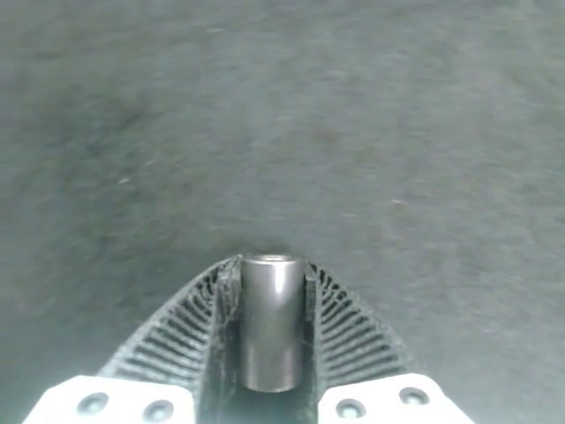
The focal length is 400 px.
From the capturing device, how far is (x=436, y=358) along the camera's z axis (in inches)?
4.86

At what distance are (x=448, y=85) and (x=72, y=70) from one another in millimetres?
142

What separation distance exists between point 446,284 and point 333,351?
0.056 m

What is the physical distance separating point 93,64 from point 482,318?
16.7 centimetres

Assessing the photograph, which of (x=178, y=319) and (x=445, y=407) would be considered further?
(x=178, y=319)

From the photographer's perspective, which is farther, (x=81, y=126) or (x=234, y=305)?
(x=81, y=126)

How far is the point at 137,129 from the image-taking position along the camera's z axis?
0.150 metres

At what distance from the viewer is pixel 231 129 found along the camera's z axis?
0.480ft

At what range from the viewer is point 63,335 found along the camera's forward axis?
13.7 centimetres

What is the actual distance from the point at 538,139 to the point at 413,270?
0.061 m

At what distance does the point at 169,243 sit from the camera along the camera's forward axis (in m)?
0.140

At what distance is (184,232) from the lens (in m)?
0.140

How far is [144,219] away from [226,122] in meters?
0.046

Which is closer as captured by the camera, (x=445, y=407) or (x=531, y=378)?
(x=445, y=407)

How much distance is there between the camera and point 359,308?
0.101m

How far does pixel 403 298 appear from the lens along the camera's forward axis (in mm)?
128

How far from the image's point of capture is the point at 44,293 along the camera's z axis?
14.1 centimetres

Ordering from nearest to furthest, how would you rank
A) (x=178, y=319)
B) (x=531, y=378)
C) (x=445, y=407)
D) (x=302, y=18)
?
(x=445, y=407) < (x=178, y=319) < (x=531, y=378) < (x=302, y=18)

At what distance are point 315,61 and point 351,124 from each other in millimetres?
28

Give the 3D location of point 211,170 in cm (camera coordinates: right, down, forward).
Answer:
(-2.4, -1.3, 14.4)

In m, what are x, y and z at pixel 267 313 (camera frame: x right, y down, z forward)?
(-0.003, 0.030, 0.112)

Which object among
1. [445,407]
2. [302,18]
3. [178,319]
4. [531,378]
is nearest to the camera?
[445,407]

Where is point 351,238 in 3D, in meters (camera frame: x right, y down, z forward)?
(0.024, 0.011, 0.133)
